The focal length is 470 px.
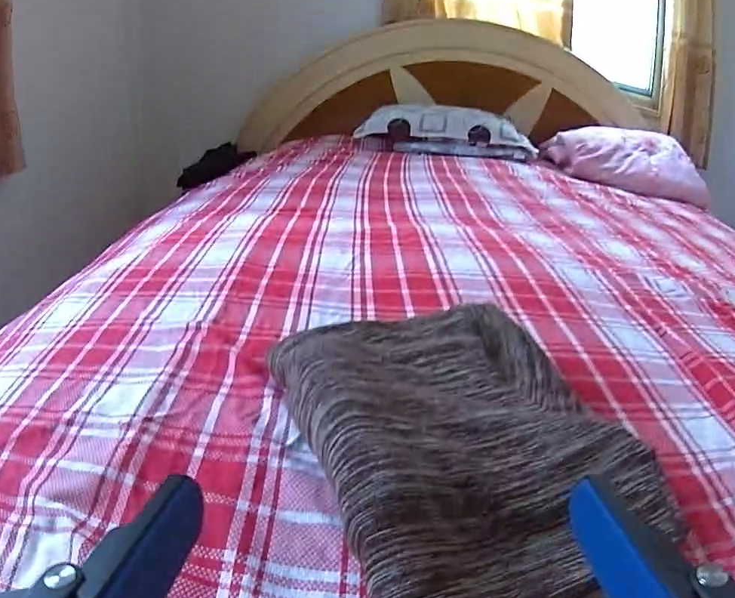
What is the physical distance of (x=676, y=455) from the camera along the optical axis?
0.28 metres

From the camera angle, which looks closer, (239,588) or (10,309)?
(239,588)

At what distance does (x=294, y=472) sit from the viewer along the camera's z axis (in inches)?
11.01

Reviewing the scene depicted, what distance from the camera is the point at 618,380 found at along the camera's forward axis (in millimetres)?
375

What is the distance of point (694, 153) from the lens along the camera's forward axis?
1.67m

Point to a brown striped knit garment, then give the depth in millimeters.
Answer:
(458, 469), 221 millimeters

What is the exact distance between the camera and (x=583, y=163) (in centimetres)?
136.6

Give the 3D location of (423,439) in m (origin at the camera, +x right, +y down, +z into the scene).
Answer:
(0.029, 0.072, 0.230)

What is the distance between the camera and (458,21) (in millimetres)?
1604

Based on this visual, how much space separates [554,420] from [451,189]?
32.55 inches

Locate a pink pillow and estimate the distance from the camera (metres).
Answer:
(631, 167), 1.337 metres

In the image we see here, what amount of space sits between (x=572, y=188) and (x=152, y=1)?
6.474 ft

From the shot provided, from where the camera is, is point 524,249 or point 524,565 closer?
point 524,565

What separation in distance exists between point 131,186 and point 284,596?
2.02 m

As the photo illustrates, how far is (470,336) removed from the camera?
33.6 centimetres

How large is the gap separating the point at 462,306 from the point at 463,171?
96.9 cm

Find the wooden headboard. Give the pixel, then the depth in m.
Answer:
(443,61), 1.690 m

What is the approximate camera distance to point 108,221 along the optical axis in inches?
65.26

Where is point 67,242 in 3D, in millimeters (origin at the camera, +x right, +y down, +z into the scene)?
(-1068, -228, 1397)

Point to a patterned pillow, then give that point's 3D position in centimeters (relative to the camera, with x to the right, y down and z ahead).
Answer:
(447, 131), at (26.7, -58.1, 150.2)

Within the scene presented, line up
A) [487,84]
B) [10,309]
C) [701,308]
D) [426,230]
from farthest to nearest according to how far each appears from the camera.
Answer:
1. [487,84]
2. [10,309]
3. [426,230]
4. [701,308]
